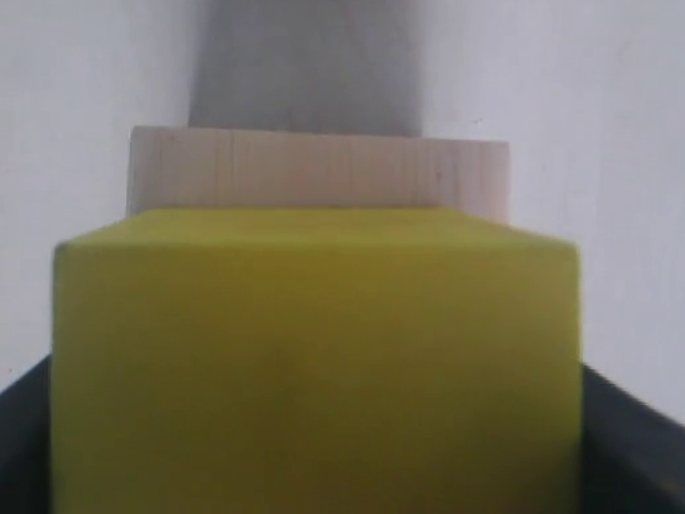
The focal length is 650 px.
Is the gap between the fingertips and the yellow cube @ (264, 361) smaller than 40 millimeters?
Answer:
no
